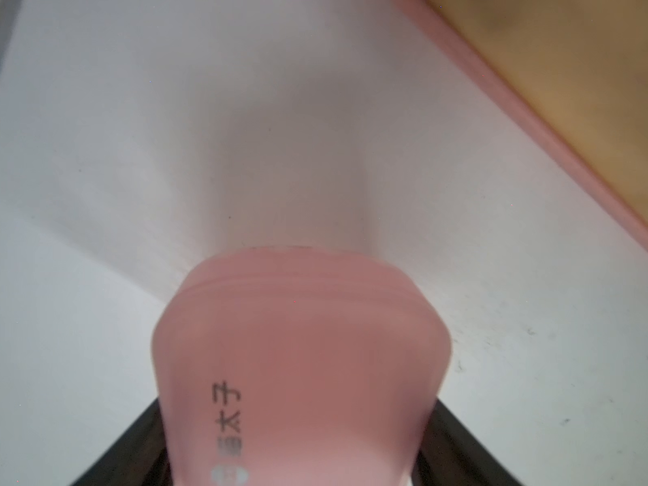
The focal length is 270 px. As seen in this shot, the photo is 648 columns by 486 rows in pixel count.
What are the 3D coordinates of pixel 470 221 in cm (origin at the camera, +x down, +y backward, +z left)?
(-0.8, -10.7, -5.3)

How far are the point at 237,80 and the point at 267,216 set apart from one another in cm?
4.2

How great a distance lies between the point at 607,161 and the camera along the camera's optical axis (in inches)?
3.46

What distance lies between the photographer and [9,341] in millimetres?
99

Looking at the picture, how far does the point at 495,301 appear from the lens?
0.121 meters

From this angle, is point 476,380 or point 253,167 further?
point 476,380

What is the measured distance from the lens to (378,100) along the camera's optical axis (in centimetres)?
8.9

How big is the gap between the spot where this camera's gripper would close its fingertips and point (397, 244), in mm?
62

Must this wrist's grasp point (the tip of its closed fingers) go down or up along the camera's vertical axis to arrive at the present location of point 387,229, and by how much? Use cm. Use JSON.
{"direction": "up", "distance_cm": 5.4}

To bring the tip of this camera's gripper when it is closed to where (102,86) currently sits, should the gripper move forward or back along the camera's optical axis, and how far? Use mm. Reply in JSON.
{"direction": "back", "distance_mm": 19}

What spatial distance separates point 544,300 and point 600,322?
29 mm

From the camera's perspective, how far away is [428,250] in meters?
0.110

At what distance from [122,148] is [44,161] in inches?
1.05

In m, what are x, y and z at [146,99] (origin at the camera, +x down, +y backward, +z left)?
(-0.042, -0.079, 0.056)

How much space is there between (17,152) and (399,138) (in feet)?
0.416

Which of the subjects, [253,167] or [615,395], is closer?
[253,167]

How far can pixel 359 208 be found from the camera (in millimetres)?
100

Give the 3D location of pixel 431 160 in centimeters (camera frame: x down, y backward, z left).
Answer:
(-2.7, -9.8, -3.6)

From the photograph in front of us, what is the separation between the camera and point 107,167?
0.084 m

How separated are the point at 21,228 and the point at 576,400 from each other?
0.247 meters

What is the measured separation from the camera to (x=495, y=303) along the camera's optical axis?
12.1cm

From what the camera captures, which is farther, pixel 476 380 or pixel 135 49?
pixel 476 380

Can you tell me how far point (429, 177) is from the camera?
0.100m

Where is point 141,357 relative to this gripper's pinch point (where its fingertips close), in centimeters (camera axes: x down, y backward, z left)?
(-0.3, -1.4, 6.7)

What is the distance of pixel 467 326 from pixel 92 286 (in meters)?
0.153
